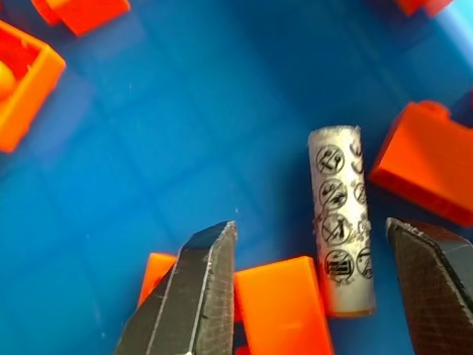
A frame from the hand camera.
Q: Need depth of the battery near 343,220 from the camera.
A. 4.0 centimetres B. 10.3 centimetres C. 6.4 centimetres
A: B
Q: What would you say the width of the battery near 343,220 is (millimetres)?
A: 14 millimetres
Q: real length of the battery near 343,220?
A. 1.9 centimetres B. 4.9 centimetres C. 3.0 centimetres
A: B
